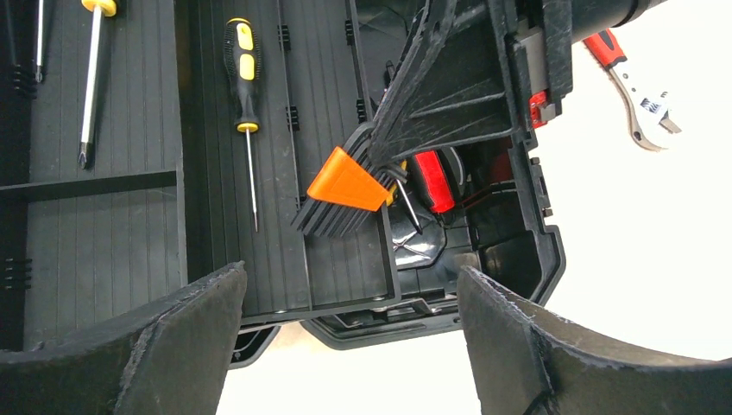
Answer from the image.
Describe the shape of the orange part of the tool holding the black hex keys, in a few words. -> Roughly a tapered wedge.
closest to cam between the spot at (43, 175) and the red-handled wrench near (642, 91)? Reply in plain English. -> The spot at (43, 175).
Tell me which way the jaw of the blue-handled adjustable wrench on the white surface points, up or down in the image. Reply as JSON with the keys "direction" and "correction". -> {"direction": "down", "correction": "The wrench's handle is red and black, not blue."}
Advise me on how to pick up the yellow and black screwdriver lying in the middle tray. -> Grip it by the thick handle.
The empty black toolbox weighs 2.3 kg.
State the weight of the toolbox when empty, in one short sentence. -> The empty toolbox weighs 2.3 kg.
